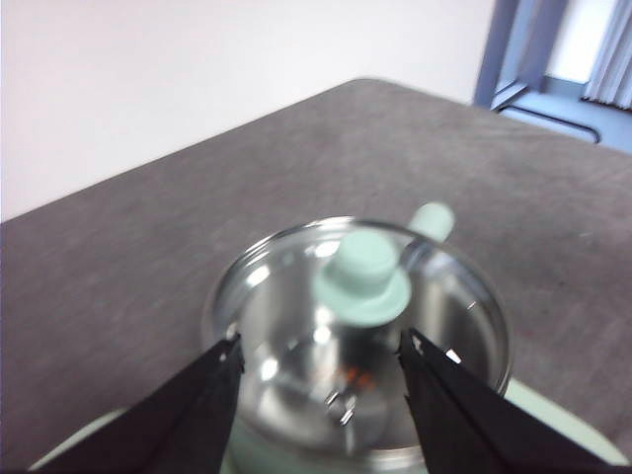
Compute the distance along the gripper's forward axis from the finger tips to the lid @ column 321, row 298. In millimetres, please. A rough figure will do. Return JSON.
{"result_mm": 97}
